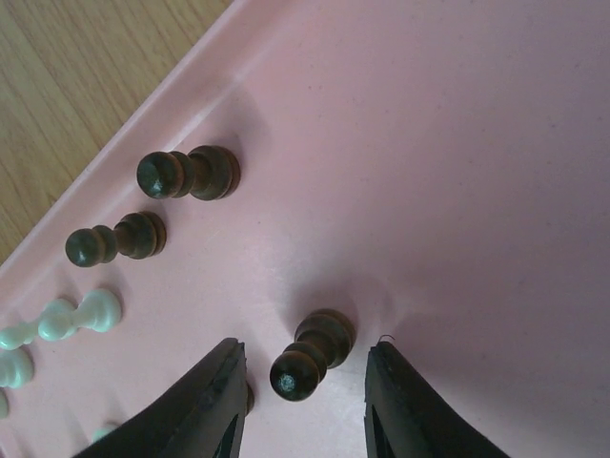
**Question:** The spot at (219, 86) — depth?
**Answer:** approx. 4.1 in

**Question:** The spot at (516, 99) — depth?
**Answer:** approx. 3.1 in

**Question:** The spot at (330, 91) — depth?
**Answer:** approx. 3.7 in

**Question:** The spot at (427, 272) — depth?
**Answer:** approx. 3.6 in

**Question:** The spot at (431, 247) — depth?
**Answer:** approx. 3.5 in

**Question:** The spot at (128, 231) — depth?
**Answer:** approx. 4.4 in

